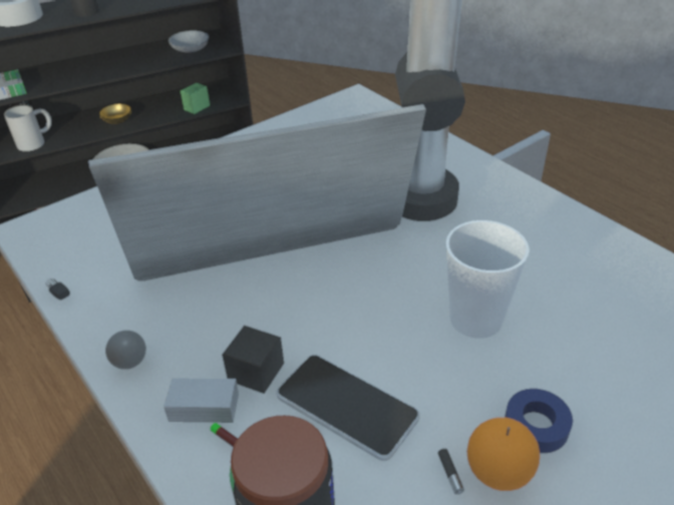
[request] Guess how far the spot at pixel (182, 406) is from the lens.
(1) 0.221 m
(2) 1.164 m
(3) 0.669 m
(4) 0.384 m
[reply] (3) 0.669 m
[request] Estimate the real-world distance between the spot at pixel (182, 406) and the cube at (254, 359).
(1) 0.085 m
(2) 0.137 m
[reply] (1) 0.085 m
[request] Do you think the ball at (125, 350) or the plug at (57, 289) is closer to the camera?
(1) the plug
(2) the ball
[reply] (2) the ball
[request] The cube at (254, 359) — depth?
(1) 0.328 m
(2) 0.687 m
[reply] (2) 0.687 m
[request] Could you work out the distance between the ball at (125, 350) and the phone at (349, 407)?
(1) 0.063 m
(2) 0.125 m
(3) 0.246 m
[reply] (3) 0.246 m
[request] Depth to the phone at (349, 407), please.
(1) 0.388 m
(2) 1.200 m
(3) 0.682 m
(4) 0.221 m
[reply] (3) 0.682 m
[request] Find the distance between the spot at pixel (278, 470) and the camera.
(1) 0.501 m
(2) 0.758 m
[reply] (1) 0.501 m
